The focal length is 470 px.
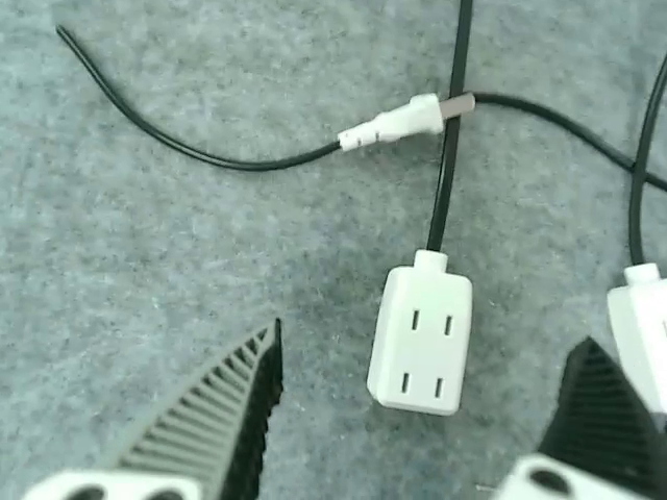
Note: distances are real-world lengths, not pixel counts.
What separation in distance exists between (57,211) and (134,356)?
0.206 feet

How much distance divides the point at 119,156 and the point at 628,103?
21.1cm

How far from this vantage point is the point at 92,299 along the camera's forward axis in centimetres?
18.4

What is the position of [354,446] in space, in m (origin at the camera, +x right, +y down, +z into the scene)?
(0.013, 0.083, 0.197)

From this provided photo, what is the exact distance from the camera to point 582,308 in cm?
20.1

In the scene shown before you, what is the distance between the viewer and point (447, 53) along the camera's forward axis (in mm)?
197

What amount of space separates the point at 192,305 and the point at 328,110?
95 millimetres

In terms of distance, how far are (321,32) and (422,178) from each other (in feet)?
0.236

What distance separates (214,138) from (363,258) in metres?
0.076

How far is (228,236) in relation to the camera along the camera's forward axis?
187mm

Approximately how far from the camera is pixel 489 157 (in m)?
0.193

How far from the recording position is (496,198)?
19.4cm

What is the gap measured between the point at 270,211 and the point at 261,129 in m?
0.033

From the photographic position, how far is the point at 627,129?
20.4 cm

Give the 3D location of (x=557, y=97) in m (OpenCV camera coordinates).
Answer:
(0.097, -0.062, 0.199)

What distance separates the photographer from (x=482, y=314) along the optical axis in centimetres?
19.7

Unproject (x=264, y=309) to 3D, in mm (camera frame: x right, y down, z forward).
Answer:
(-24, 26, 190)

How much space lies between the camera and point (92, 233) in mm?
182
